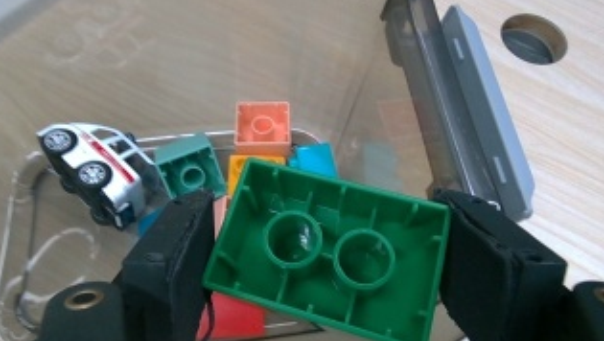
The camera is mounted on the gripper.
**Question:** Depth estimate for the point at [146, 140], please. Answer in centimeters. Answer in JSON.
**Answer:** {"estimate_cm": 26.2}

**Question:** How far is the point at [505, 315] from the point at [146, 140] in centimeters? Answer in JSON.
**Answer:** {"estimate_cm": 23.7}

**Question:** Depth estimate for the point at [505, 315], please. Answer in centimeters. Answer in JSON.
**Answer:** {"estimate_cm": 7.2}

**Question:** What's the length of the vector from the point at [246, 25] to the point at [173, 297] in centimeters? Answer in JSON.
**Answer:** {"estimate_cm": 27.5}

